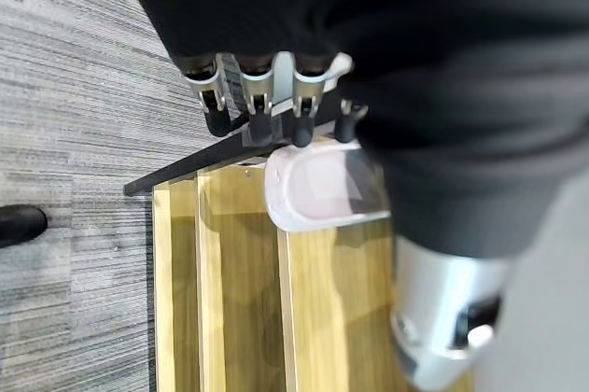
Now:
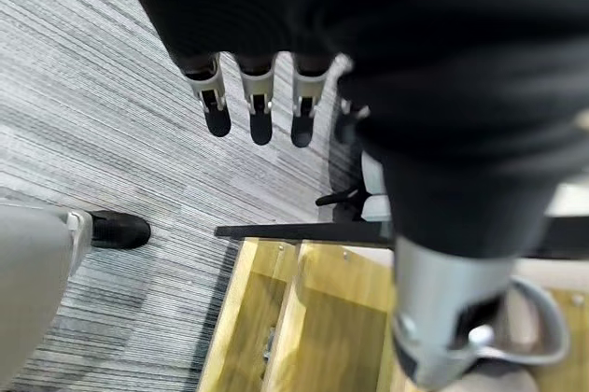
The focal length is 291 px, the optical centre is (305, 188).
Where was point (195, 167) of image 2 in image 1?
[70, 129]
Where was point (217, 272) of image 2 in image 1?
[143, 228]
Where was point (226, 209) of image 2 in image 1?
[128, 165]
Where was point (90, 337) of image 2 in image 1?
[27, 335]
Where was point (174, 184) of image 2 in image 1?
[51, 156]
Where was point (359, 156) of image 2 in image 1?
hidden
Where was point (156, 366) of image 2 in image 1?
[111, 332]
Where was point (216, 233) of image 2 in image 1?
[125, 193]
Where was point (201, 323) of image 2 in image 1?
[144, 279]
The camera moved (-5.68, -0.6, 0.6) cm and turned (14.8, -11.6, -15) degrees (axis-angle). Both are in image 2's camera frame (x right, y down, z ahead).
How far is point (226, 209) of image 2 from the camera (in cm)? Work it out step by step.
In image 1: (128, 165)
Lens distortion: small
With the camera's turn undone = (128, 165) rotated by (-14.8, 11.6, 15) degrees = (202, 205)
Parallax in x = 202 − 226 = -24 px
Pixels from centre = 202 − 305 = -103 px
Depth = (focal length × move right − pixels from centre × move ahead) / parallax = (291 × (-5.68) − (-103) × 0.6) / (-24) = (-1652.88 − (-61.8)) / (-24) = -1591.08 / (-24) = 66.3 cm
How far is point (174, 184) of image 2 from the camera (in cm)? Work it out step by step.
In image 1: (51, 156)
Lens distortion: small
With the camera's turn undone = (51, 156) rotated by (-14.8, 11.6, 15) degrees = (148, 182)
Parallax in x = 148 − 174 = -26 px
Pixels from centre = 148 − 305 = -157 px
Depth = (focal length × move right − pixels from centre × move ahead) / parallax = (291 × (-5.68) − (-157) × 0.6) / (-26) = (-1652.88 − (-94.2)) / (-26) = -1558.68 / (-26) = 59.9 cm
